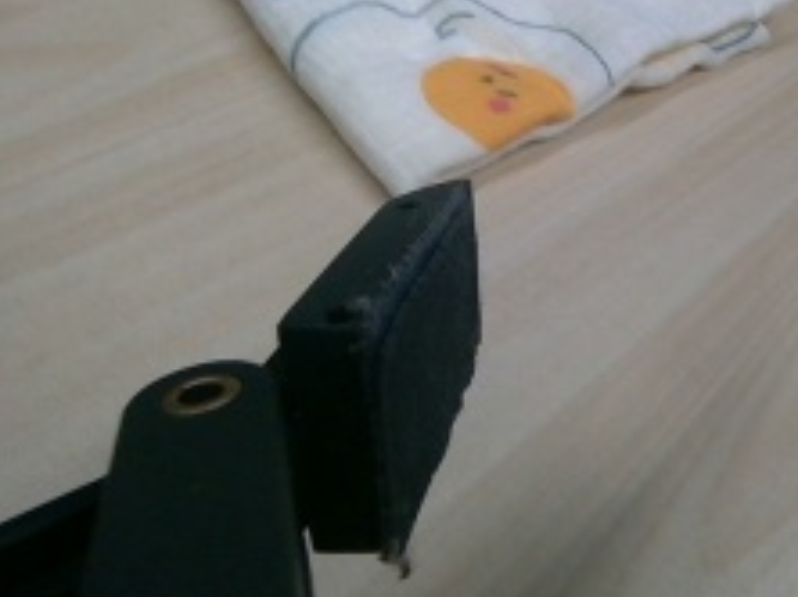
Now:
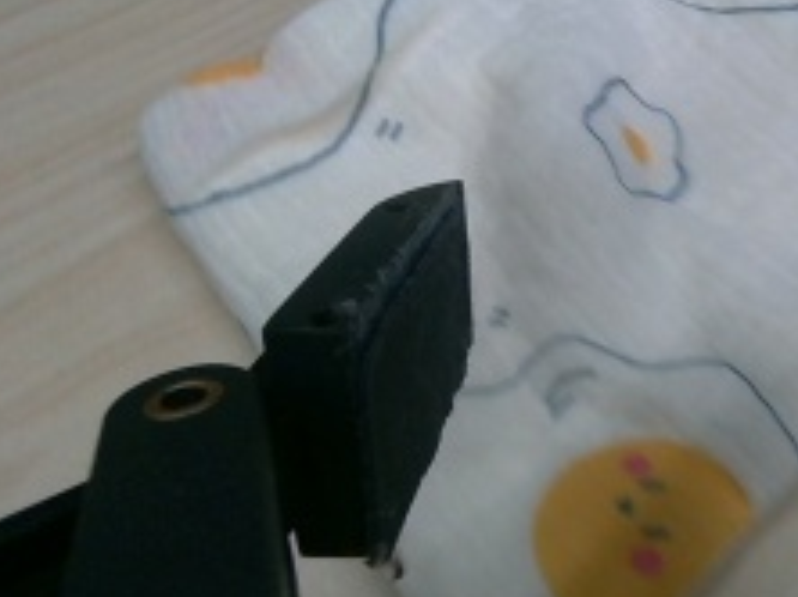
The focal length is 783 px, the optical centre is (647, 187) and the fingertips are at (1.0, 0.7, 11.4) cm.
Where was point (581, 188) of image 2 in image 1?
out of view
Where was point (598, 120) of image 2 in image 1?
out of view
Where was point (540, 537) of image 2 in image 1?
[426, 82]
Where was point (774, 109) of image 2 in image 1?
out of view
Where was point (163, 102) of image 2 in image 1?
out of view
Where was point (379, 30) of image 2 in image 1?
out of view
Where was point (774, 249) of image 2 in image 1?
out of view
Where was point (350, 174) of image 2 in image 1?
out of view
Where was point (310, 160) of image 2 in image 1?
out of view
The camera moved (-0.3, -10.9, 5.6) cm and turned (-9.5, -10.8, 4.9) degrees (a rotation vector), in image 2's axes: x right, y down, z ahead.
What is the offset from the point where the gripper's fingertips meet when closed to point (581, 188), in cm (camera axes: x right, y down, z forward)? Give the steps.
Match in image 1: out of view, so can't triangulate
Estimated depth ≈ 15.7 cm
Right of the camera = (x − centre x) × depth ÷ focal length = (581 − 647) × 15.7 ÷ 783 = -1.3 cm
Down from the camera = (y − centre y) × depth ÷ focal length = (188 − 187) × 15.7 ÷ 783 = 0.0 cm
From the fingertips = (right, down, depth) − fingertips = (-1.3, 0.0, 15.7) − (1.0, 0.7, 11.4) = (-2.3, -0.7, 4.3) cm
Is that point where the fingertips would close? no
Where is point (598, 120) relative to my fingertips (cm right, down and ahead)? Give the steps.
Match in image 1: out of view, so can't triangulate
Estimated depth ≈ 16.4 cm
Right of the camera = (x − centre x) × depth ÷ focal length = (598 − 647) × 16.4 ÷ 783 = -1.0 cm
Down from the camera = (y − centre y) × depth ÷ focal length = (120 − 187) × 16.4 ÷ 783 = -1.4 cm
From the fingertips = (right, down, depth) − fingertips = (-1.0, -1.4, 16.4) − (1.0, 0.7, 11.4) = (-2.0, -2.1, 5.0) cm
Is that point where the fingertips would close? no
